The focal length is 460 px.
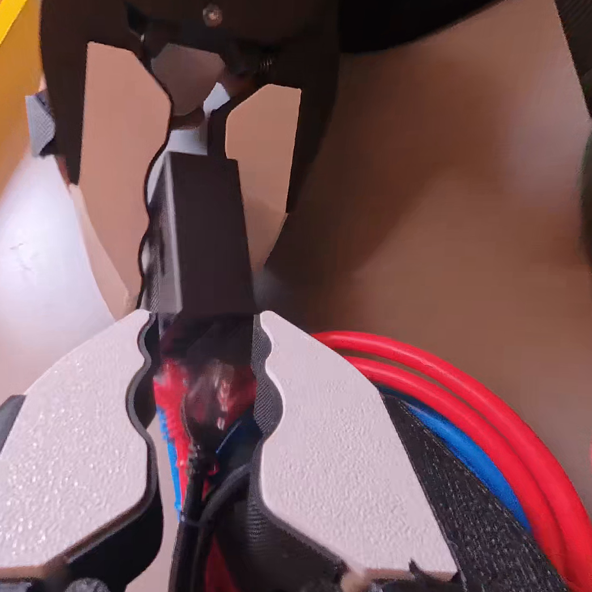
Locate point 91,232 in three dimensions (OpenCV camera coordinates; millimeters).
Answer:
(-69, -20, 145)

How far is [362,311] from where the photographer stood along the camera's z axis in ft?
0.685

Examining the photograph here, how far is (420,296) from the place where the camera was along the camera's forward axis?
0.692 feet

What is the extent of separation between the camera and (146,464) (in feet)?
0.235

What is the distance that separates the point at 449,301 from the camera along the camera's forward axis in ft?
0.687

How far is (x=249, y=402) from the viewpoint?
14.3 cm

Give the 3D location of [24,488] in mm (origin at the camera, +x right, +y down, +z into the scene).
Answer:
(-44, 31, 63)

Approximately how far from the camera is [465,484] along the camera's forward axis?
0.079 metres

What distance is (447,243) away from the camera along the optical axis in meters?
0.220

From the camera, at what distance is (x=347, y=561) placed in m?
0.062

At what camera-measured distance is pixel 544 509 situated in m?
0.128

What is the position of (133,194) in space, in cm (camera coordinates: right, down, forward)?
(-5.4, -3.2, 14.7)
